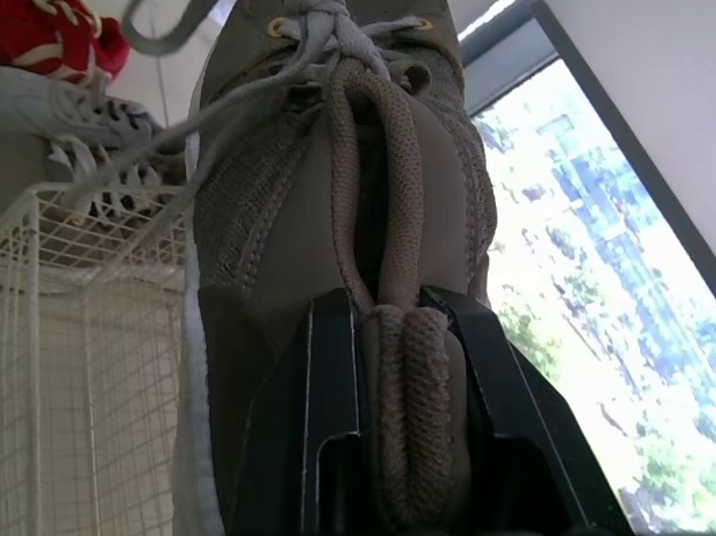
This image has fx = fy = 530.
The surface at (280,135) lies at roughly 112mm from the camera.
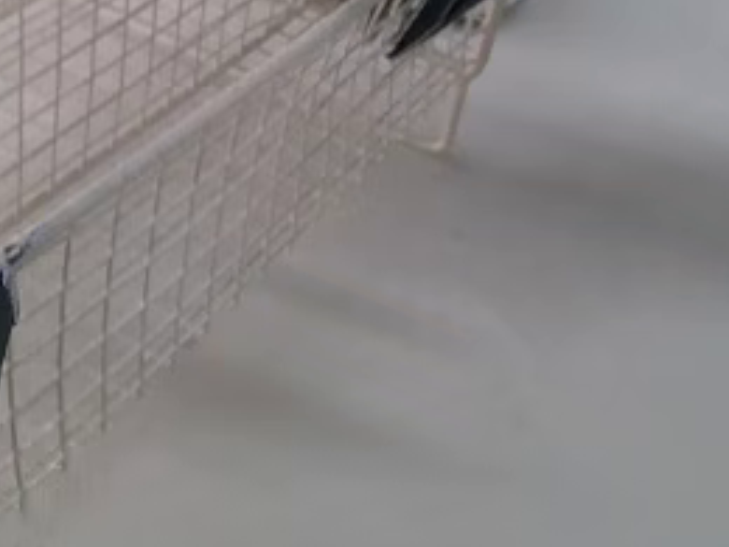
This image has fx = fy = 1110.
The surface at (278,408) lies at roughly 294mm from the camera.
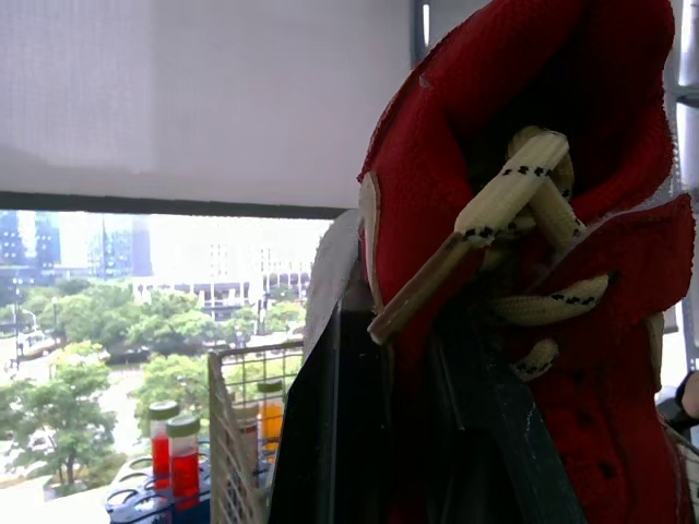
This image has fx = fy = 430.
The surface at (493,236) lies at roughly 62mm from the camera.
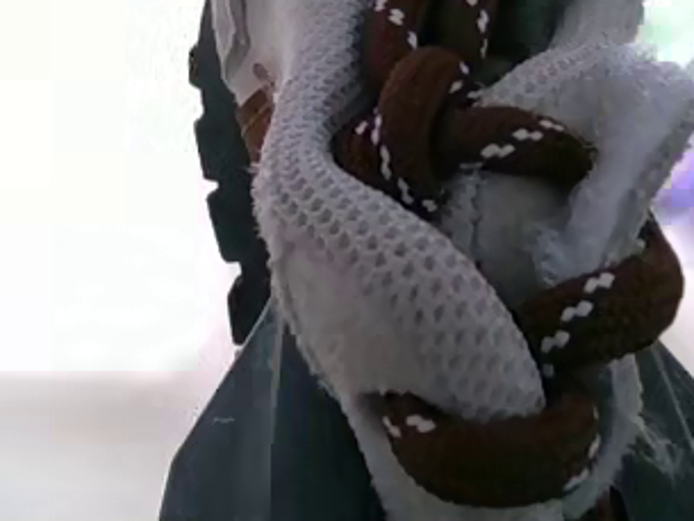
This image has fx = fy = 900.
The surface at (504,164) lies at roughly 62mm from the camera.
